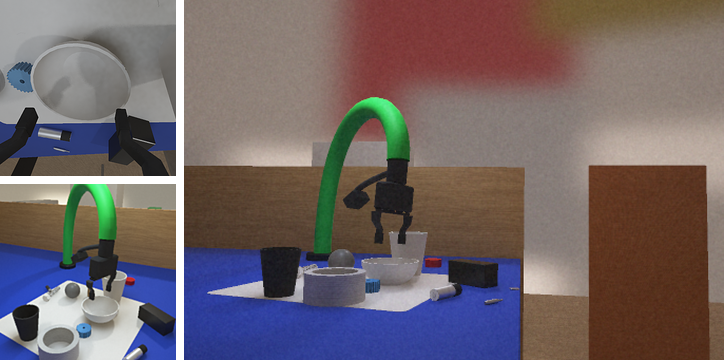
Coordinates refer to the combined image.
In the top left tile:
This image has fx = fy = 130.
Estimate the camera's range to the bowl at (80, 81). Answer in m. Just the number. 0.202
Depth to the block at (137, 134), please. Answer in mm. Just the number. 217
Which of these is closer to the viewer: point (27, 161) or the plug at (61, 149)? plug at (61, 149)
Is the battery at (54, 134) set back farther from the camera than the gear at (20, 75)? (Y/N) Y
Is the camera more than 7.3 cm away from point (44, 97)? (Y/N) Y
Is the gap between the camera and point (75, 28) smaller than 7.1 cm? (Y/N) N
